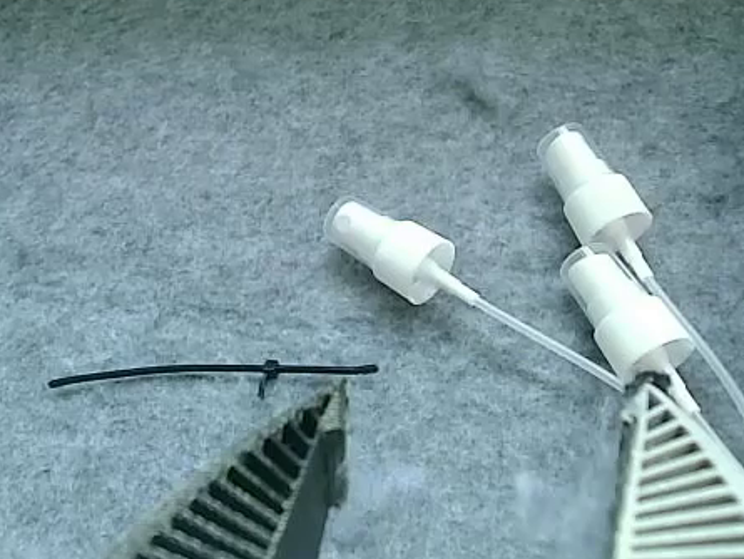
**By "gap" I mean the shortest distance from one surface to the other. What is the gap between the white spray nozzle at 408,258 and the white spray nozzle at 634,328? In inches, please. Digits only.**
1.1

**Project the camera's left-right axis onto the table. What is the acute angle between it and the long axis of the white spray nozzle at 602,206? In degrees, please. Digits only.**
66

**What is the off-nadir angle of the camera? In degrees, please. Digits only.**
33

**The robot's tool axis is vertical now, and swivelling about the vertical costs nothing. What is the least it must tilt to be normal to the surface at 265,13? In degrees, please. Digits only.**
0

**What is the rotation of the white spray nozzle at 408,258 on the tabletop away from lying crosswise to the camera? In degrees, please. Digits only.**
35

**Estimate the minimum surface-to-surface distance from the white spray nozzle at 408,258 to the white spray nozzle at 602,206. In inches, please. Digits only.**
1.4

